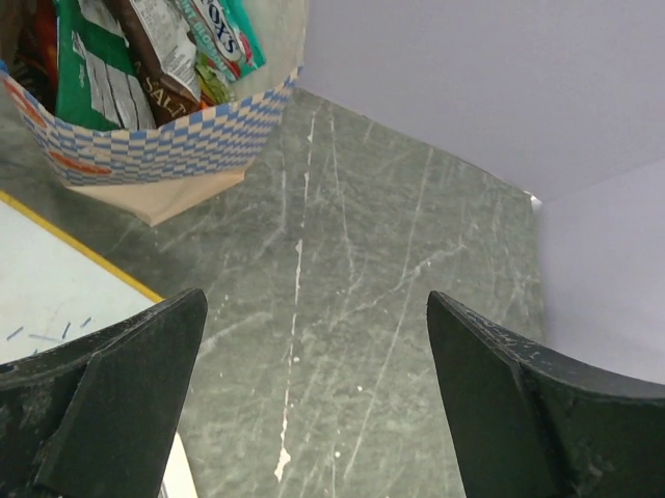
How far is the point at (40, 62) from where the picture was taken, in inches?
16.5 in.
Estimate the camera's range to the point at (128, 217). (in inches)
19.6 in.
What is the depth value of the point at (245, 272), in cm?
55.6 cm.
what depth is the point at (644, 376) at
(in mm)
742 mm.
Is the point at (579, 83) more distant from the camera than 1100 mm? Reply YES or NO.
NO.
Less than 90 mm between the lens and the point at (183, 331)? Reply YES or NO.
NO.
